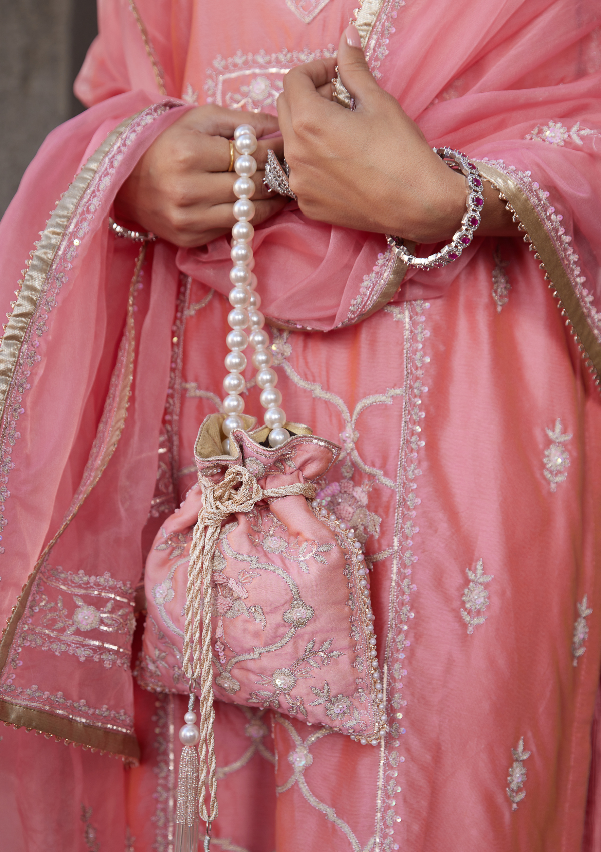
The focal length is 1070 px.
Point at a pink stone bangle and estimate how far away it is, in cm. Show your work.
Pixel: (466, 221)
Opposite edges: (425, 268), (475, 166)
Size in pixels = sqrt((475 - 425)^2 + (268 - 166)^2) = 114 px
Actual size ≈ 5.2 cm
Depth = focal length * actual size / size in pixels = 1070 * 5.2 / 114 = 48.8 cm
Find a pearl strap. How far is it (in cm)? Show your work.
Pixel: (248, 308)
Opposite edges: (240, 125), (271, 444)
Size in pixels = sqrt((271 - 240)^2 + (444 - 125)^2) = 321 px
Actual size ≈ 15.5 cm
Depth = focal length * actual size / size in pixels = 1070 * 15.5 / 321 = 51.7 cm
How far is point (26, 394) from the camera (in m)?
0.516
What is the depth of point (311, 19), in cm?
53.3
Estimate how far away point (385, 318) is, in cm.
51.7
